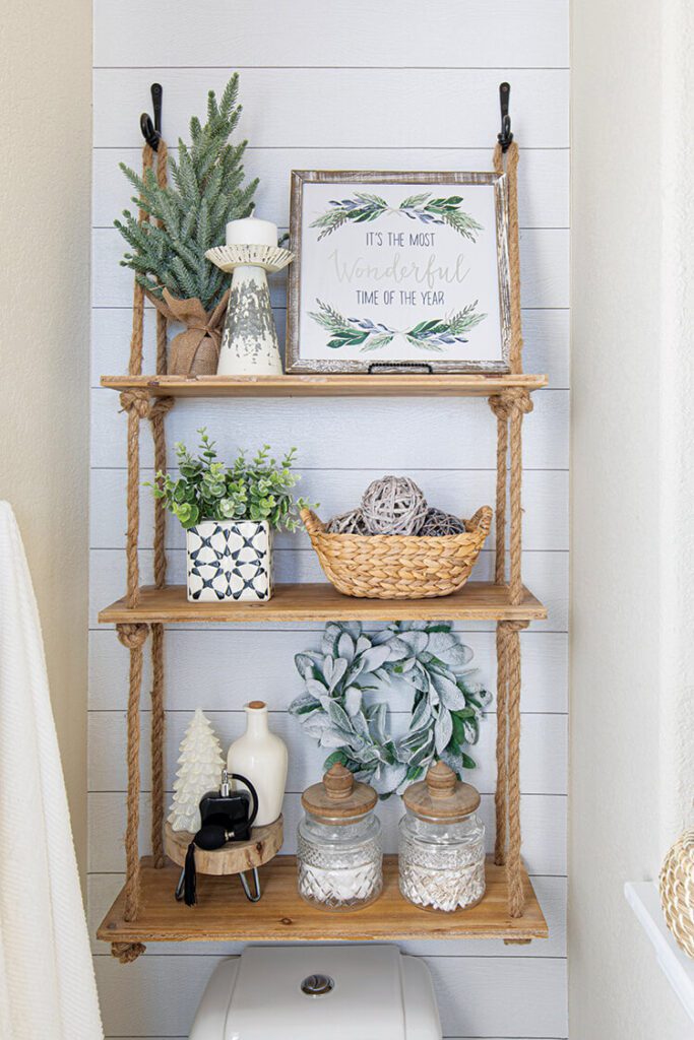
Work out how far pixel [550, 452] is from the camera's viewpoint. No need to be exact.
about 1.7 m
What distance is the woven wicker basket seen at [397, 560] from the camera at? No need to be exact.
about 1.5 m
Tell me how far into the scene the frosted green wreath seen at [369, 721] sits, measured from the camera. No need to be exact.
about 1.7 m
Looking at this photo, what's the depth of the glass canister with wooden lid seen at [441, 842]? No need to be exact.
about 1.6 m
